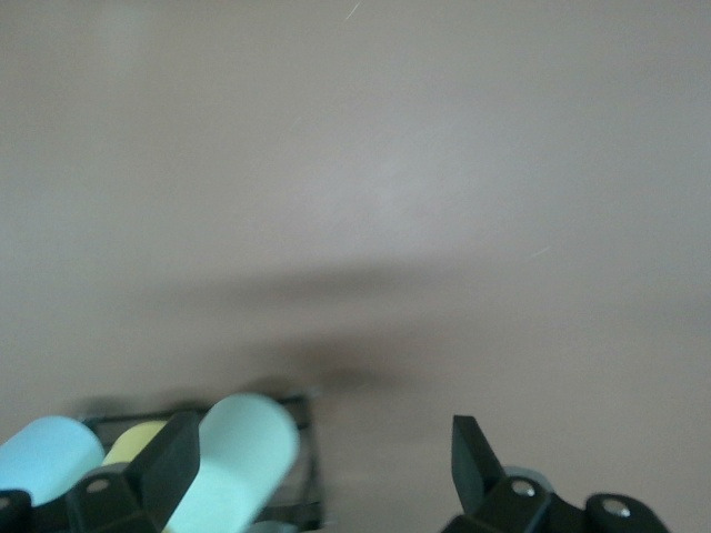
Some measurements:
Input: Depth reading at the point at (399, 36) (mm)? Digits only.
Output: 377
Input: Depth reading at the point at (309, 110) (mm)? Digits only.
Output: 384
Input: Depth reading at the point at (571, 433) (mm)? Digits only.
Output: 407
Input: Depth reading at the point at (656, 506) (mm)? Digits only.
Output: 412
